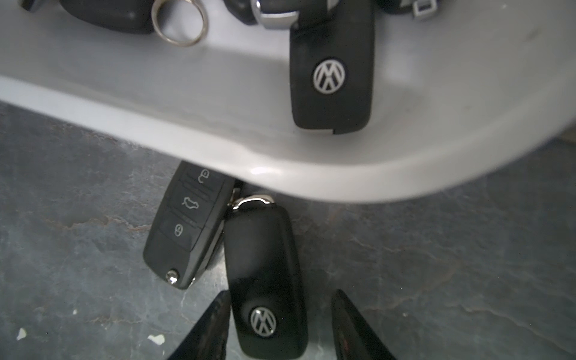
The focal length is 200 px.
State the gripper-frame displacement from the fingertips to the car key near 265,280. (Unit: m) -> 0.008 metres to the left; 0.010 metres up; 0.001 metres back
